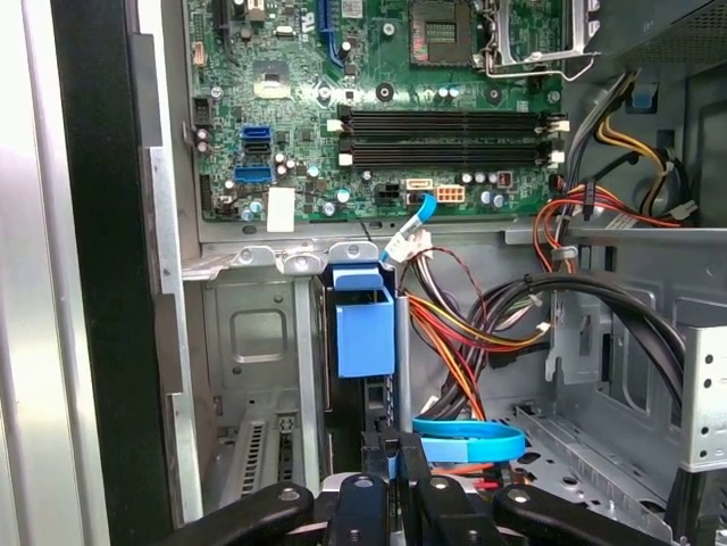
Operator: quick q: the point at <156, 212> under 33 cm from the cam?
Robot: yes
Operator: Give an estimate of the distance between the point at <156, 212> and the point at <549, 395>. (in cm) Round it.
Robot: 32 cm
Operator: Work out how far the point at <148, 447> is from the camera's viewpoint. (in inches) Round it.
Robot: 5 in
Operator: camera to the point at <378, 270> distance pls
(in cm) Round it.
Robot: 16 cm
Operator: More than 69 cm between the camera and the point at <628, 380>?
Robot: no
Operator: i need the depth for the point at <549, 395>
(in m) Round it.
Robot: 0.35 m
